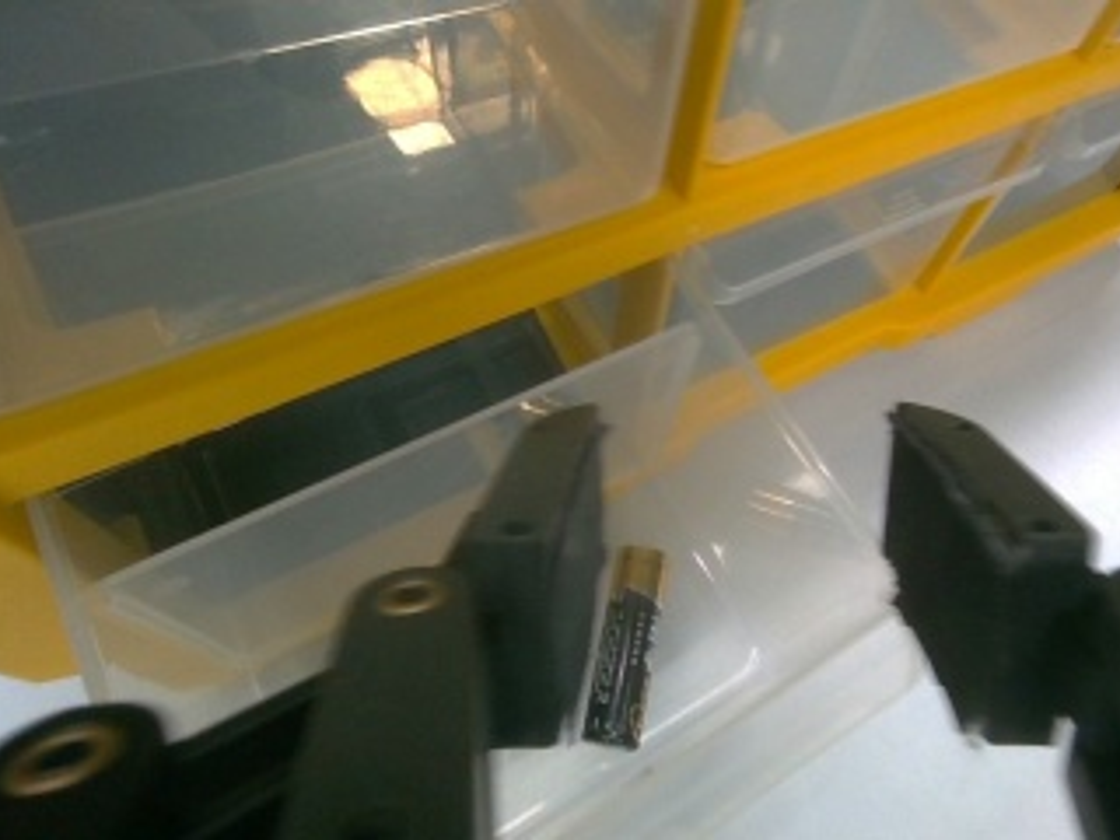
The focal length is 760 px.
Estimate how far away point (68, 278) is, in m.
0.098
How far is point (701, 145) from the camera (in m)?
0.133
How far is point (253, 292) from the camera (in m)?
0.113
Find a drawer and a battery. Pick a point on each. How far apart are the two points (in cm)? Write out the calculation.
Drawer: pixel (215, 162), depth ≈ 9.7 cm
Battery: pixel (631, 607), depth ≈ 20.1 cm
Offset across the image ≈ 9.6 cm
Depth offset = 20.1 - 9.7 = 10.4 cm
Total distance = √(offset across the image² + depth offset²) = √(9.6² + 10.4²) = 14.2 cm
